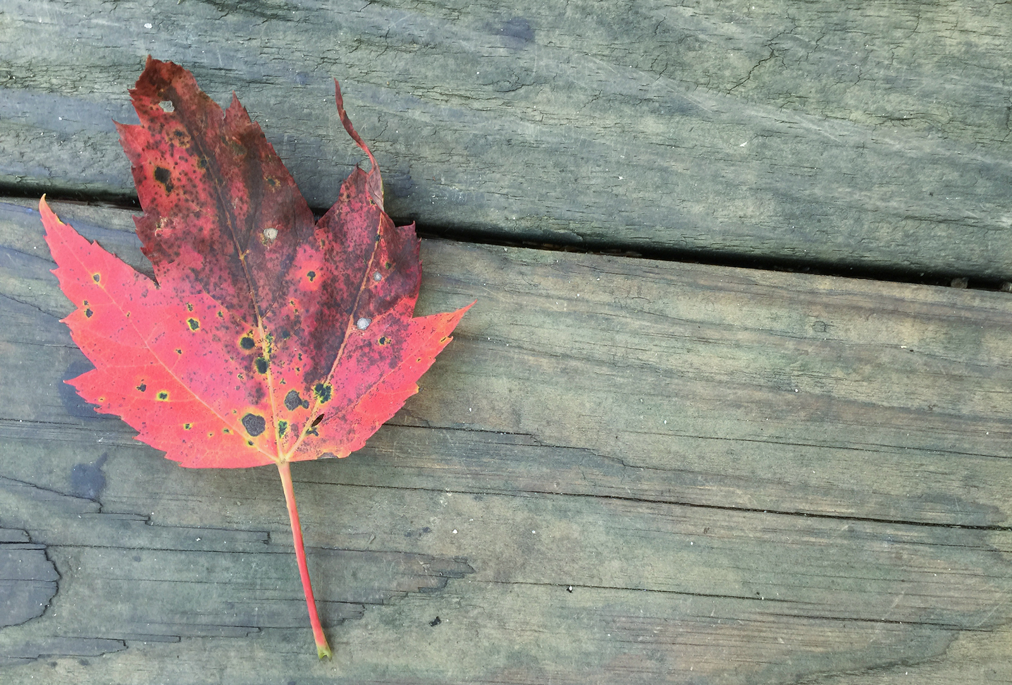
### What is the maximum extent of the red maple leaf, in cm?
approximately 13.0 cm

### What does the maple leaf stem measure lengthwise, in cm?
approximately 4.6 cm

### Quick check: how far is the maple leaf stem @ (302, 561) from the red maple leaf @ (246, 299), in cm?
approximately 6.1 cm

